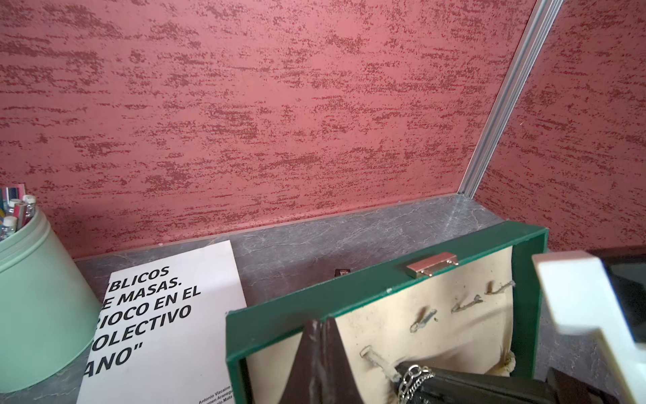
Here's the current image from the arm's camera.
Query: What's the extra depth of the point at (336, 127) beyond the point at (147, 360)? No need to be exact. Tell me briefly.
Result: The point at (336, 127) sits 0.23 m further back.
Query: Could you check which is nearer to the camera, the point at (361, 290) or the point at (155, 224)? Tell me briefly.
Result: It looks like the point at (361, 290) is nearer.
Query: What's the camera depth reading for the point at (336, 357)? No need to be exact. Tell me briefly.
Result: 0.07 m.
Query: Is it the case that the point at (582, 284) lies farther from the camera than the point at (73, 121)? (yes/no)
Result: No.
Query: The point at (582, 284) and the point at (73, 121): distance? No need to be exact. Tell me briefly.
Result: ~0.51 m
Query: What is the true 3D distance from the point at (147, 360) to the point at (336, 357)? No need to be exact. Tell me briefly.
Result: approx 0.26 m
